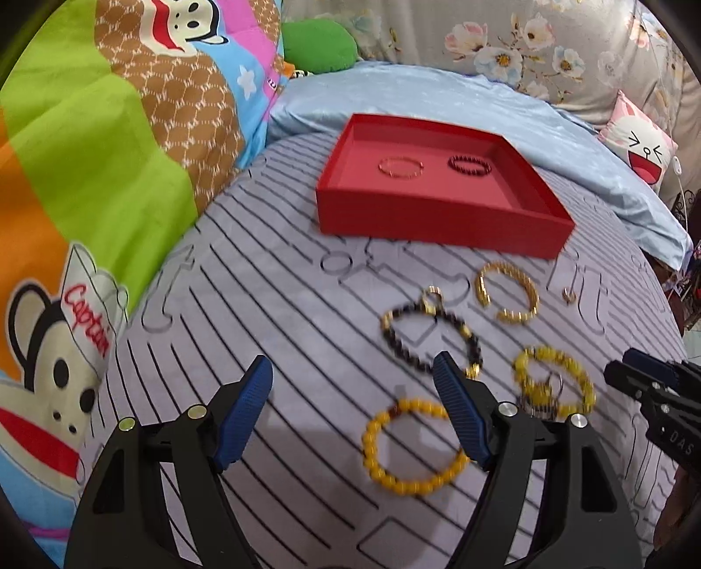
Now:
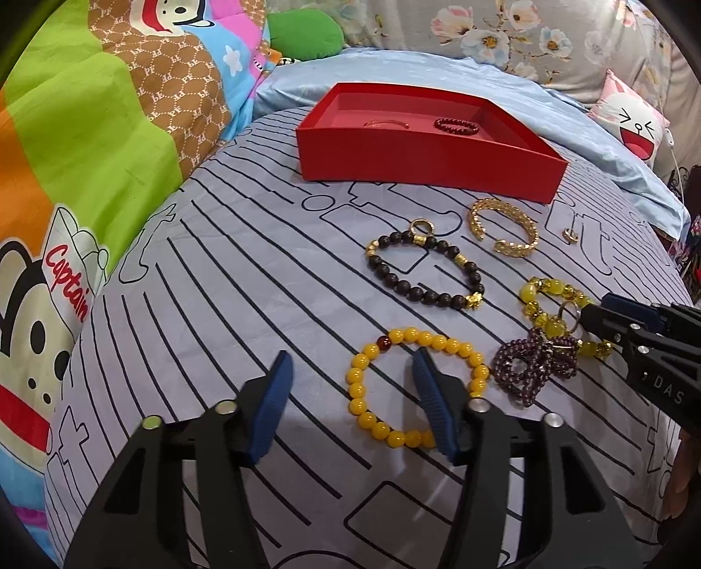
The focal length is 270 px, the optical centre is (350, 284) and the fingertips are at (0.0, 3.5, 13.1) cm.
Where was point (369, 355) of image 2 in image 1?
[381, 421]
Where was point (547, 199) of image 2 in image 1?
[552, 256]
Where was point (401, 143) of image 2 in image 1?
[416, 208]
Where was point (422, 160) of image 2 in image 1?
[436, 222]
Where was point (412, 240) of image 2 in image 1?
[424, 311]
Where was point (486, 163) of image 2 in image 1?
[496, 226]
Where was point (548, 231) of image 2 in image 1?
[549, 292]
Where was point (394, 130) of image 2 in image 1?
[409, 192]
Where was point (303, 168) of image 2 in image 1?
[321, 222]
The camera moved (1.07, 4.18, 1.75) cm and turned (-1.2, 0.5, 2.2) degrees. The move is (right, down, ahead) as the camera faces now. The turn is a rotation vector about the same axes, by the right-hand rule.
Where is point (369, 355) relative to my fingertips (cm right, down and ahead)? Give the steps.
Same point in image 1: (381, 421)
Lens distortion: too large to triangulate
Depth ≈ 12.6 cm
Right of the camera = (x − centre x) × depth ÷ focal length = (369 − 350) × 12.6 ÷ 270 = 0.9 cm
Down from the camera = (y − centre y) × depth ÷ focal length = (355 − 284) × 12.6 ÷ 270 = 3.3 cm
Offset = (right, down, depth) − fingertips = (0.9, 3.3, 12.6) − (0.0, 3.5, 13.1) = (0.9, -0.2, -0.5) cm
If I closed now, would that point be between the fingertips? yes
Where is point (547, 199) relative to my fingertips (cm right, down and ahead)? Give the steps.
Same point in image 1: (552, 256)
Lens distortion: too large to triangulate
Depth ≈ 20.2 cm
Right of the camera ≈ 19.3 cm
Down from the camera ≈ -8.3 cm
Offset = (right, down, depth) − fingertips = (19.3, -8.3, 20.2) − (0.0, 3.5, 13.1) = (19.3, -11.8, 7.1) cm
If I closed now, would that point be between the fingertips? no
